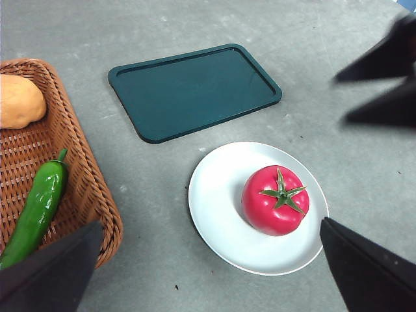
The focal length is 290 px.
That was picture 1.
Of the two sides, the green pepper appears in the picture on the left.
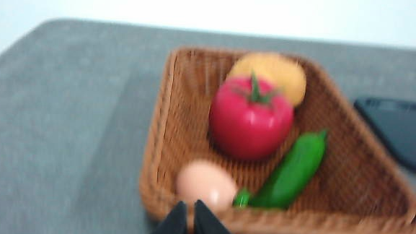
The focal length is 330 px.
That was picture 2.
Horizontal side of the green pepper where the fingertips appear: left
